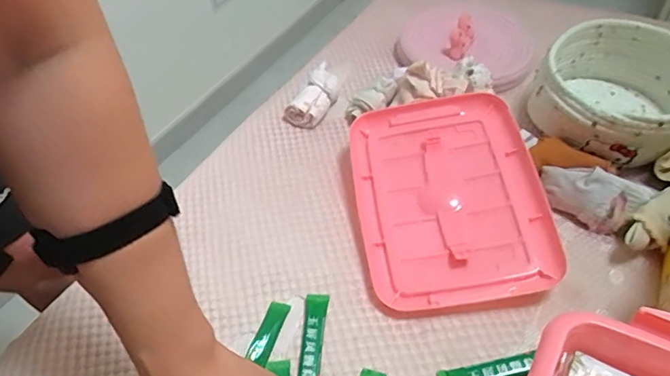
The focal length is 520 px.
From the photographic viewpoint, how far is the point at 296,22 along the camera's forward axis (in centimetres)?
188.1

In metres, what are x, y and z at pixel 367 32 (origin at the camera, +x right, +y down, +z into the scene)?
(0.057, -0.270, 0.908)

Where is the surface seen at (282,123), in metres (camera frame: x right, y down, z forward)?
(-0.074, -0.091, 0.737)

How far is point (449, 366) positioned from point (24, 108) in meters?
0.41

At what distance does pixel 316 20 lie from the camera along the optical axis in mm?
1888

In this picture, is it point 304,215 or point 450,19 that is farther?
point 450,19

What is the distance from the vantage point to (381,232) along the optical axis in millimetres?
584

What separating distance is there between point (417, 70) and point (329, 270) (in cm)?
28.2

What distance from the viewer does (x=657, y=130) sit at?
0.57 m

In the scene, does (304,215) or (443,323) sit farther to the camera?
(304,215)

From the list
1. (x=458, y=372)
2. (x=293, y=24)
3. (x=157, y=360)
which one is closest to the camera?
(x=157, y=360)

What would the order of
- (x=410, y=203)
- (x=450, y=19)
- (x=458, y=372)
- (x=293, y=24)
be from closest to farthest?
(x=458, y=372)
(x=410, y=203)
(x=450, y=19)
(x=293, y=24)

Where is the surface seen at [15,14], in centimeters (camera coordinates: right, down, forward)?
(-16.0, -8.7, 26.1)

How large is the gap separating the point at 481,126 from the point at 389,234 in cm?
18.2

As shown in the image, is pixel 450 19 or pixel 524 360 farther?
pixel 450 19

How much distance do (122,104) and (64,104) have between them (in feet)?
0.10

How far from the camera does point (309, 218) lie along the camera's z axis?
24.63 inches

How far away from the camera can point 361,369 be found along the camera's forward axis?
0.50 m

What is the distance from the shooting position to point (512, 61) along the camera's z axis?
79.6 cm

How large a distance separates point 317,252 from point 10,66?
381 mm

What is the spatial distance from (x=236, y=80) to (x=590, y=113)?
1539 mm

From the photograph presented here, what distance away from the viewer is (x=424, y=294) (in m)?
0.54

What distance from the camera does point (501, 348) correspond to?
50.7 cm
